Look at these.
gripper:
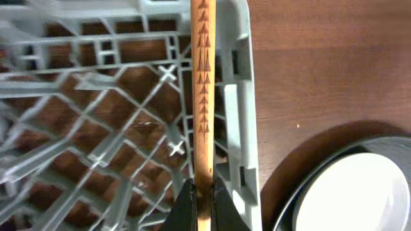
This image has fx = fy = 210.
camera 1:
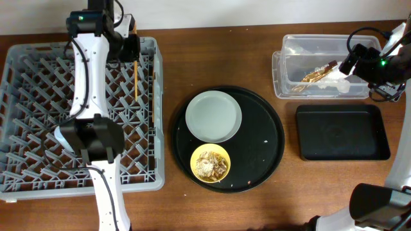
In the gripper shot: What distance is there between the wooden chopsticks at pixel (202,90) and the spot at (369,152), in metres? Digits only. 0.330
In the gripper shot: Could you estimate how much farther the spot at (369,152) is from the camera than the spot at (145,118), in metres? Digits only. 0.065
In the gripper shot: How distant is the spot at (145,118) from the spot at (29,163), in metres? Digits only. 0.106
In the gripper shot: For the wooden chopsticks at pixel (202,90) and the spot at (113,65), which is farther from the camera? spot at (113,65)
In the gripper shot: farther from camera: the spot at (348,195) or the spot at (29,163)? spot at (348,195)
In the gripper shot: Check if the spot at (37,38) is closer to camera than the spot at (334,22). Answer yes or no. Yes.
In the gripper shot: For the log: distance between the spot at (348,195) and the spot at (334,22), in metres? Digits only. 0.247
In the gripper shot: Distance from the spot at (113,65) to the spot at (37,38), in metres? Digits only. 0.069
